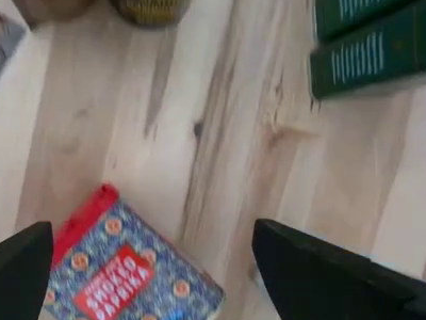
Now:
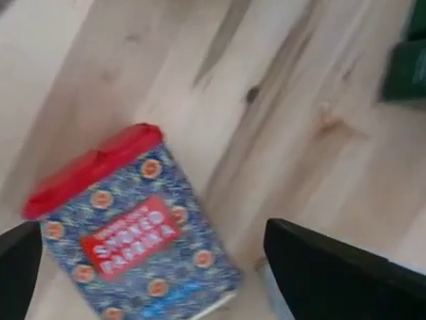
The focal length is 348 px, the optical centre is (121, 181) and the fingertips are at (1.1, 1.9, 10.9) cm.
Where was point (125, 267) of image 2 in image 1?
[116, 312]
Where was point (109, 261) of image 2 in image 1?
[101, 311]
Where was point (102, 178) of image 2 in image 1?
[75, 244]
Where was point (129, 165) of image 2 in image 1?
[94, 228]
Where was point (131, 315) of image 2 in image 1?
out of view
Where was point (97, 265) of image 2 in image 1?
[92, 316]
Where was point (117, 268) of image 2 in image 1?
[109, 314]
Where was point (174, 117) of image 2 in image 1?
[135, 168]
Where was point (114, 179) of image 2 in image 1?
[86, 242]
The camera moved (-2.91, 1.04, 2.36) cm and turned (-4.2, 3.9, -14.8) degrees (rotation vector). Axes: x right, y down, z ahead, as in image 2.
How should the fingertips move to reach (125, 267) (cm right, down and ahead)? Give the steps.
Match in image 1: (116, 312)
Lens distortion: small
With the camera's turn undone = (116, 312) rotated by (4.2, -3.9, 14.8) degrees = (63, 276)
Shift in x = 63 - 125 = -62 px
Pixels from centre = 63 - 121 = -58 px
Depth = (focal length * move right - pixels from centre * move ahead) / shift = (348 * (-2.91) - (-58) * 2.36) / (-62) = (-1012.68 - (-136.88)) / (-62) = -875.8 / (-62) = 14.1 cm
Right of the camera = (x - centre x) * depth / focal length = (125 - 121) * 14.1 / 348 = 0.2 cm
Down from the camera = (y - centre y) * depth / focal length = (267 - 181) * 14.1 / 348 = 3.5 cm
From the fingertips = (right, down, depth) - fingertips = (0.2, 3.5, 14.1) - (1.1, 1.9, 10.9) = (-0.9, 1.6, 3.2) cm
Between the fingers? no
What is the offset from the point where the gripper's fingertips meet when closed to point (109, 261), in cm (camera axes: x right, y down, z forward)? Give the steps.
Match in image 1: (101, 311)
Lens distortion: small
With the camera's turn undone = (101, 311) rotated by (4.2, -3.9, 14.8) degrees = (49, 272)
Shift in x = 49 - 109 = -60 px
Pixels from centre = 49 - 121 = -72 px
Depth = (focal length * move right - pixels from centre * move ahead) / shift = (348 * (-2.91) - (-72) * 2.36) / (-60) = (-1012.68 - (-169.92)) / (-60) = -842.76 / (-60) = 14.0 cm
Right of the camera = (x - centre x) * depth / focal length = (109 - 121) * 14.0 / 348 = -0.5 cm
Down from the camera = (y - centre y) * depth / focal length = (261 - 181) * 14.0 / 348 = 3.2 cm
From the fingertips = (right, down, depth) - fingertips = (-0.5, 3.2, 14.0) - (1.1, 1.9, 10.9) = (-1.6, 1.3, 3.1) cm
Between the fingers? no
